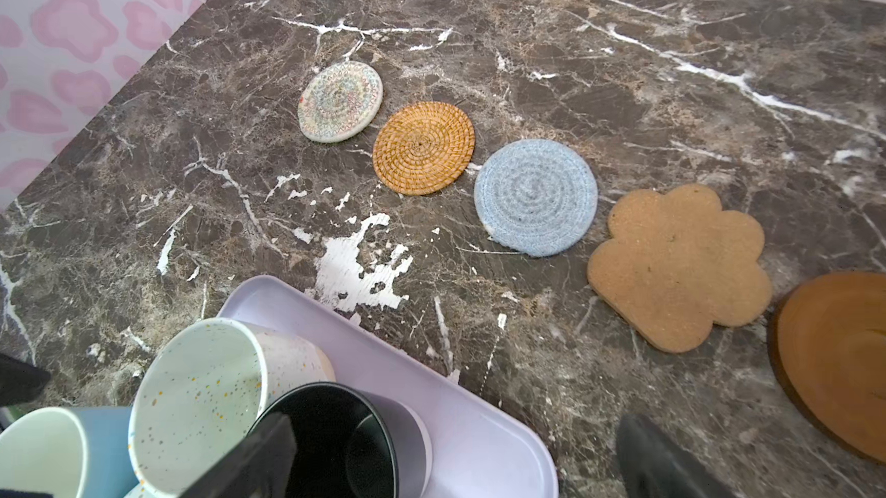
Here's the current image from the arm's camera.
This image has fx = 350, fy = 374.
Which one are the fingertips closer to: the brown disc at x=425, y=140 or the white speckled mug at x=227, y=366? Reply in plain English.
The white speckled mug is the nearer one.
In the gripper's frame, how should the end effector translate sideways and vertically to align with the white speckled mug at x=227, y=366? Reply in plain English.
You'd move 15.7 cm to the left and 10.1 cm down.
